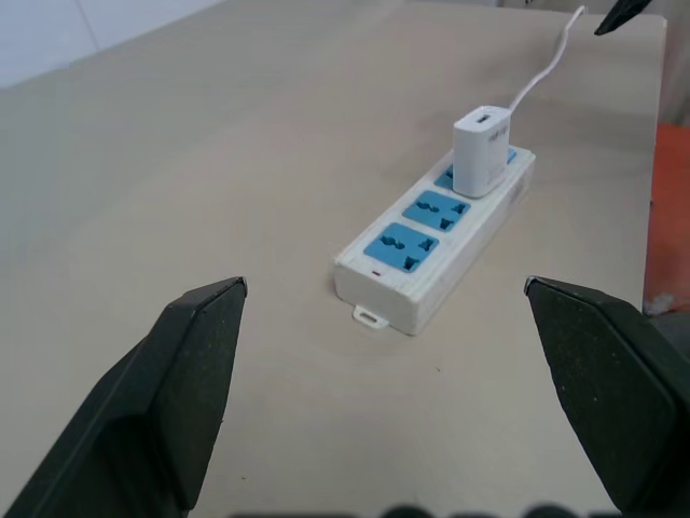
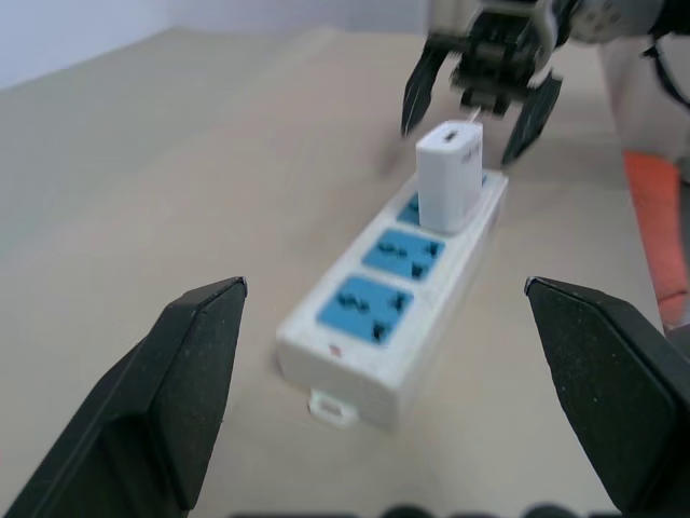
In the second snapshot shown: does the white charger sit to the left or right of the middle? right
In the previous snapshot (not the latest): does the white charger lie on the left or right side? right
